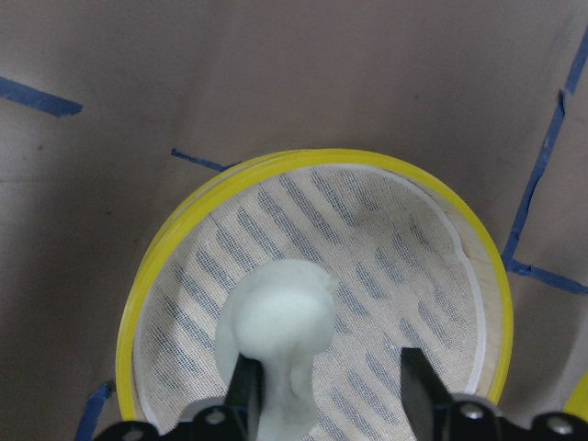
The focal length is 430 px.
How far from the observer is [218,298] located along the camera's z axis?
0.243 meters

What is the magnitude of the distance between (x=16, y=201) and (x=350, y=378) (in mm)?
223

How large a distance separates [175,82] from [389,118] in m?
0.134

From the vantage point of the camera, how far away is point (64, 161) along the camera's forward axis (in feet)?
0.767

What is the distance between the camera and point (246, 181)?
8.00 inches

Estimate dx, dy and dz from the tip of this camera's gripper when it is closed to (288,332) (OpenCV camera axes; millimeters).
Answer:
(-16, -14, 7)

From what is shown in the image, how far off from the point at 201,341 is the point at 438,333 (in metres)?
0.150

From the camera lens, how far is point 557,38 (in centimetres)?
30.0

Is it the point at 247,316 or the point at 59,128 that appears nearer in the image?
the point at 247,316

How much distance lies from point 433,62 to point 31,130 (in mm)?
243

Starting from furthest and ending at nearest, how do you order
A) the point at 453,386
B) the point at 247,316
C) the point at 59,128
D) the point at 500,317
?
the point at 453,386 > the point at 500,317 > the point at 59,128 > the point at 247,316

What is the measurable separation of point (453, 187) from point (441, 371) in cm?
12.4

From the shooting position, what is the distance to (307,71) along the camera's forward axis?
0.259 m

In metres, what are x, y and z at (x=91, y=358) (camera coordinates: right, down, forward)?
(-0.122, 0.081, 0.253)

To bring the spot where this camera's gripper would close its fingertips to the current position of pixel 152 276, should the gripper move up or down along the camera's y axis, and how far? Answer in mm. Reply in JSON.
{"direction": "up", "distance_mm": 33}

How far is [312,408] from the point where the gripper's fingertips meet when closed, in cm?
2.8

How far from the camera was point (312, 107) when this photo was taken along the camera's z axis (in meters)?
0.263

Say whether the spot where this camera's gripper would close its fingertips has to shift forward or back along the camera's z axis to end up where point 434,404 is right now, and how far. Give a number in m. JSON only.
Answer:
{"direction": "back", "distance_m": 0.043}

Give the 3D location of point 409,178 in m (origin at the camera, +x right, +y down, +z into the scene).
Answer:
(0.062, -0.024, 0.233)

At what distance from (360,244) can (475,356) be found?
103mm

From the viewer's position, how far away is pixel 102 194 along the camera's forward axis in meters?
0.241

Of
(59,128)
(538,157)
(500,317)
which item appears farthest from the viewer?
(538,157)

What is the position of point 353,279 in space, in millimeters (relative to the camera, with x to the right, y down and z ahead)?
(36, 36, 268)

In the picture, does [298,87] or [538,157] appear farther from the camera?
[538,157]

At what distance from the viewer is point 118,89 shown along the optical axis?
23.5 centimetres

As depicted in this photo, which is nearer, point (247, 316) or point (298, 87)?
point (247, 316)

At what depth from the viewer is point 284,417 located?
171mm
